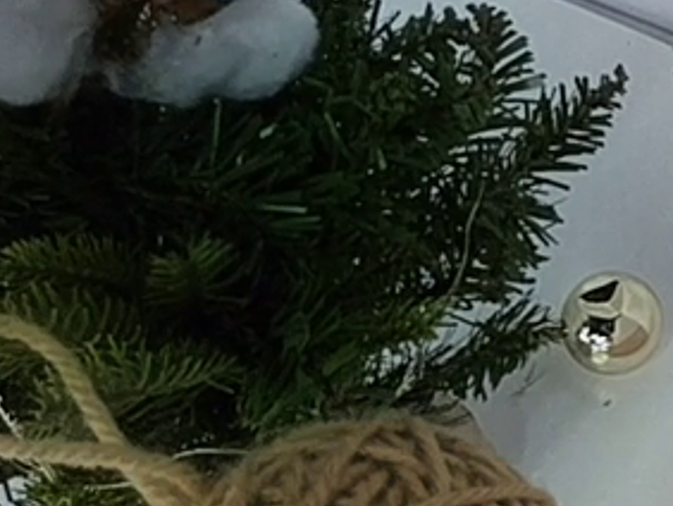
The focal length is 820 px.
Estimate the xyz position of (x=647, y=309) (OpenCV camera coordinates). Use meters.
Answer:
(0.168, 0.031, 0.421)

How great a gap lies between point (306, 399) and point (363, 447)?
78 millimetres

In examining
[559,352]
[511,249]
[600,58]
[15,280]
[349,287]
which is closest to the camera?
[15,280]

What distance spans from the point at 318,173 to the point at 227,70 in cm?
3.1

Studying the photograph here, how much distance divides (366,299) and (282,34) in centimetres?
6.2

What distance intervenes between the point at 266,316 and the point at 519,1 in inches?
20.87

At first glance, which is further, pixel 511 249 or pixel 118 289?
pixel 511 249

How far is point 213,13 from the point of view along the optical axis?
0.17 m

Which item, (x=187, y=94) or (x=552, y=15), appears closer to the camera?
(x=187, y=94)

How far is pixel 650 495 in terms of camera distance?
401mm

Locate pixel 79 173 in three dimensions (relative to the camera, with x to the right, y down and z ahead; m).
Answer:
(-0.060, -0.018, 0.185)

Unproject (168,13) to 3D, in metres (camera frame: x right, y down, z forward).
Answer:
(-0.036, -0.051, 0.168)

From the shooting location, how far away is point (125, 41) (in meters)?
0.17

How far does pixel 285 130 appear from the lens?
188 mm

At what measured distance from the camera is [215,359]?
0.543 ft

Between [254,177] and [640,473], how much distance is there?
320 mm

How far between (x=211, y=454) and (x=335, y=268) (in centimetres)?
4.8

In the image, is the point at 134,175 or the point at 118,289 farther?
the point at 134,175

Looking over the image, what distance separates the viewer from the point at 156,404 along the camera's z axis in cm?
16.3

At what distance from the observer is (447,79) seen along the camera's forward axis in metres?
0.18

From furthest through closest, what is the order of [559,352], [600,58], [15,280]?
[600,58] → [559,352] → [15,280]

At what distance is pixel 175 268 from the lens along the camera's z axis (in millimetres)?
162

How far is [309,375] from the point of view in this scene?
16.7 centimetres
